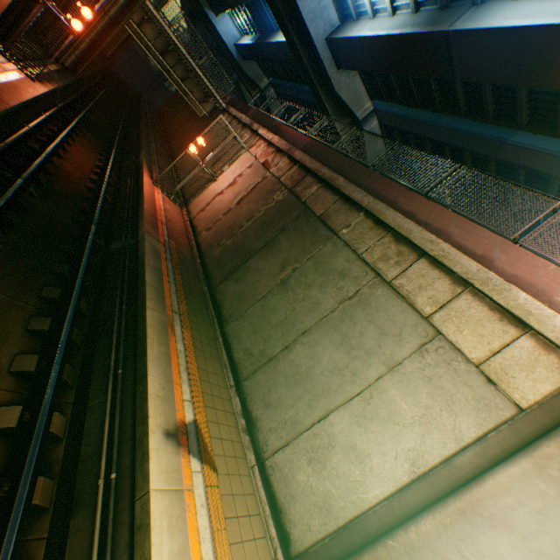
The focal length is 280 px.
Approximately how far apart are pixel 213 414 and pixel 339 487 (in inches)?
115

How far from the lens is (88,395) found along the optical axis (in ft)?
18.5

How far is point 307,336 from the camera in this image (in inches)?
280

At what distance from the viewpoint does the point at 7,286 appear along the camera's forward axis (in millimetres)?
5758

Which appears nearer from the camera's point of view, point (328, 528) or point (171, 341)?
point (328, 528)

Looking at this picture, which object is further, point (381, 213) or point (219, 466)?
point (381, 213)

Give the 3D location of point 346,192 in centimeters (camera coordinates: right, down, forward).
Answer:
(209, -272, 874)

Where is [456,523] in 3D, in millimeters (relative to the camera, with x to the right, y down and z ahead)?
(2213, 3058, 3514)

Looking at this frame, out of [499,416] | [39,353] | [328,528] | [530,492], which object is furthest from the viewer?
[39,353]

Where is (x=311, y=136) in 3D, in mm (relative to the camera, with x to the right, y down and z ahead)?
(1492, -6723, 13078)

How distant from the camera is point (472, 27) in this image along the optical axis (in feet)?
34.8

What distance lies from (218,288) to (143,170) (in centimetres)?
923

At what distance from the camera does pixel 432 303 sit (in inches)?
228

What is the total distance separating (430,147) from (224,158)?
15.3 metres

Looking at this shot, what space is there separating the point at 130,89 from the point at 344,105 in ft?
122

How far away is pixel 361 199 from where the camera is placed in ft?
27.0

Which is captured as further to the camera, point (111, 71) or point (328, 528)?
point (111, 71)

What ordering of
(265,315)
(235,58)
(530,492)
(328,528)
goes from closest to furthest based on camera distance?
(530,492) < (328,528) < (265,315) < (235,58)

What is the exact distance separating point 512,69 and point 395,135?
13.4 m

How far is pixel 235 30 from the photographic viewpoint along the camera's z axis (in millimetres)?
37000

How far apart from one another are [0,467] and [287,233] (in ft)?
27.3

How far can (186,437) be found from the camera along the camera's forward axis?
523 centimetres

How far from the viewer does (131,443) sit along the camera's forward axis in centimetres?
482
